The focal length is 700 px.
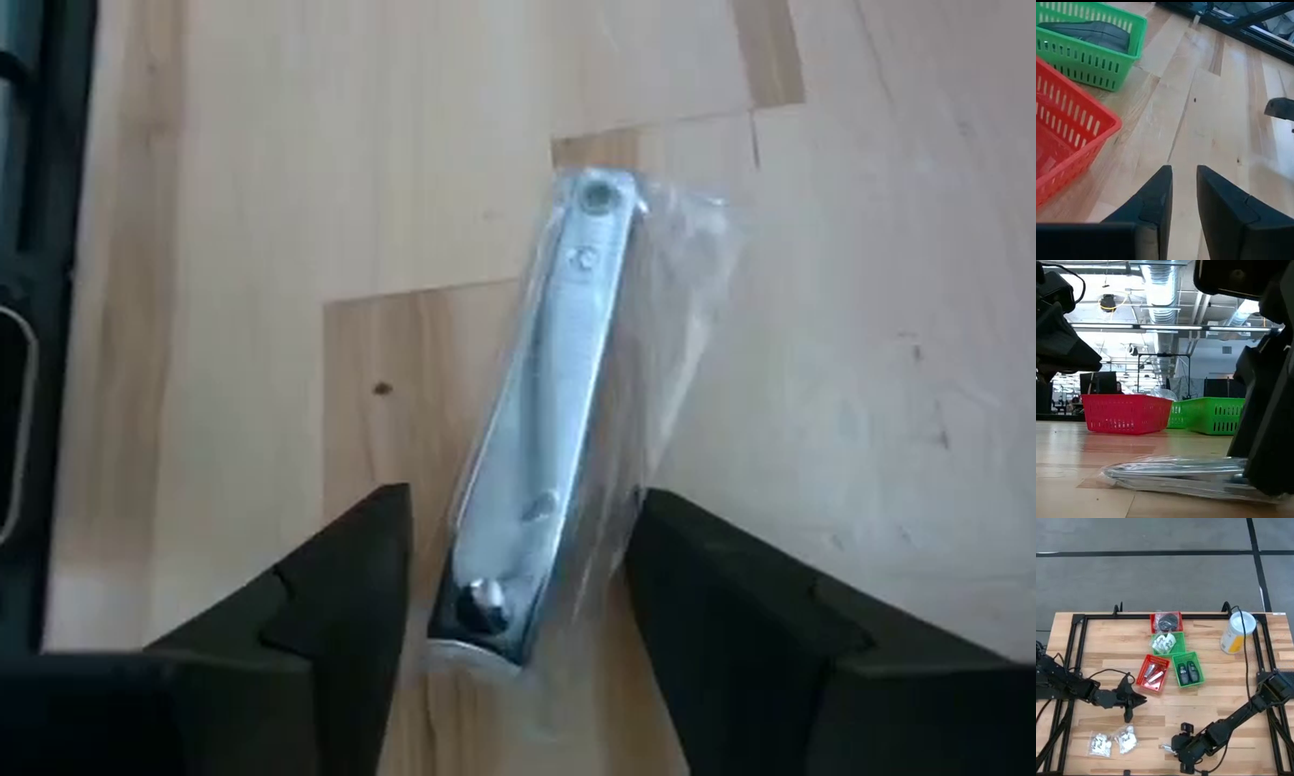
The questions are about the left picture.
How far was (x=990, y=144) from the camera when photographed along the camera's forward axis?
8.6 cm

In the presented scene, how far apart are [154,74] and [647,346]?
0.275ft

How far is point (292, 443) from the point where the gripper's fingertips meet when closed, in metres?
0.038

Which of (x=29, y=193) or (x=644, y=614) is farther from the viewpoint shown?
(x=29, y=193)

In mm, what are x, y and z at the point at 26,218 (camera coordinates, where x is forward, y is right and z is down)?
(98, -74, -26)

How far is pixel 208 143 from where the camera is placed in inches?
3.86

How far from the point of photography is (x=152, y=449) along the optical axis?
0.298 ft

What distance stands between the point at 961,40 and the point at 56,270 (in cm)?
12.3

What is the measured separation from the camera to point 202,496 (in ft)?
0.293

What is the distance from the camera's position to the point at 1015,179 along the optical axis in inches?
3.35

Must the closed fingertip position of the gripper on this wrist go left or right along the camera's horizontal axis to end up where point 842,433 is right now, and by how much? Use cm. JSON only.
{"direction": "right", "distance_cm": 3.6}

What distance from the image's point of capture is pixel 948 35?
8.9 cm

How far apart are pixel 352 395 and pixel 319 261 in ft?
0.063

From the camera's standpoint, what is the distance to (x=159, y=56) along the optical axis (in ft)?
0.333

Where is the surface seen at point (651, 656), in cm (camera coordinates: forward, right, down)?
(7.8, 1.4, 2.9)

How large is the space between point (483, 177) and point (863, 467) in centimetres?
5.7

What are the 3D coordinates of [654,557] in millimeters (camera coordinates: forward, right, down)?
(75, 14, 18)

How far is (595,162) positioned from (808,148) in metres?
0.026

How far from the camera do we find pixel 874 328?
0.084 meters

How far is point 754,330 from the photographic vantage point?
0.086m

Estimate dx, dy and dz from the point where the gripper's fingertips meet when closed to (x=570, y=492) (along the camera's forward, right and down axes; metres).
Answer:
(-0.026, 0.006, -0.007)

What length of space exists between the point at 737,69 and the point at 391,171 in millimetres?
46

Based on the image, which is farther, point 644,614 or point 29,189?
point 29,189
